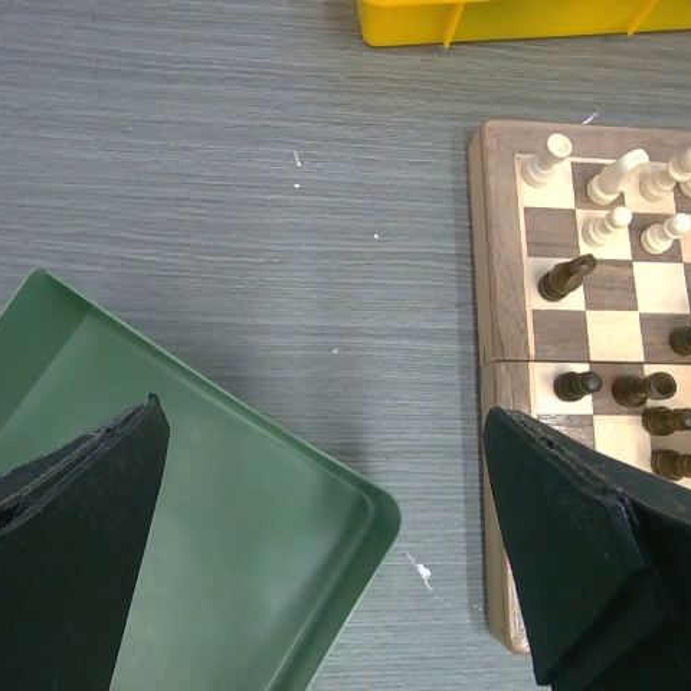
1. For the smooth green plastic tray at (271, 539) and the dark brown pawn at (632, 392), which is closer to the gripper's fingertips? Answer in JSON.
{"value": "smooth green plastic tray"}
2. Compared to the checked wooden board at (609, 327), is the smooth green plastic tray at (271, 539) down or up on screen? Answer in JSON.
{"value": "down"}
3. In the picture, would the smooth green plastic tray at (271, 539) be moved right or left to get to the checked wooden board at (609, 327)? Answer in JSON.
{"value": "right"}
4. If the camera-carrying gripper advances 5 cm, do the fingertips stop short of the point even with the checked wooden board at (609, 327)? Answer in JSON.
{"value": true}
